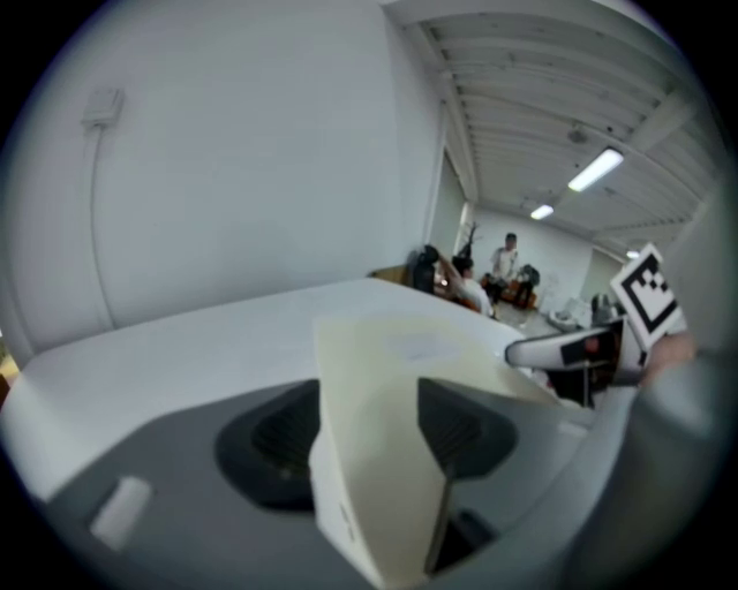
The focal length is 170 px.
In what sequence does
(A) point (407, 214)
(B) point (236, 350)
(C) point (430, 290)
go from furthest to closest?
1. (C) point (430, 290)
2. (A) point (407, 214)
3. (B) point (236, 350)

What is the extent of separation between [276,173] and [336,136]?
29.3cm

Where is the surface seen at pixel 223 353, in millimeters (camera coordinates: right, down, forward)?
(-235, 95, 217)

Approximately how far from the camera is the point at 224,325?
28.1 cm

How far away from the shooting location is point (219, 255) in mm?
364

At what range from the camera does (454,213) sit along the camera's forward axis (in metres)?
3.201

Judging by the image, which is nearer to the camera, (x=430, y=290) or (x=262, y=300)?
(x=262, y=300)

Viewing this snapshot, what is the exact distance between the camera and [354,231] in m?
0.778

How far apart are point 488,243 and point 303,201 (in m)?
5.159

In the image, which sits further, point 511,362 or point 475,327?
point 475,327

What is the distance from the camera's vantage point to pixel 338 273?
0.780 meters

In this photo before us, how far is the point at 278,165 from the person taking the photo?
40.4 cm

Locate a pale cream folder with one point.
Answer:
(398,368)

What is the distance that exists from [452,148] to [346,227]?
7.606 ft

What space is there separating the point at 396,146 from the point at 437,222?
6.051ft

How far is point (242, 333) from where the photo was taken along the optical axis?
0.273m

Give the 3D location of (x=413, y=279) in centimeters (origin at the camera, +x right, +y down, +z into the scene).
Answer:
(33.8, -11.5, 136.1)

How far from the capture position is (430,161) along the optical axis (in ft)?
4.061
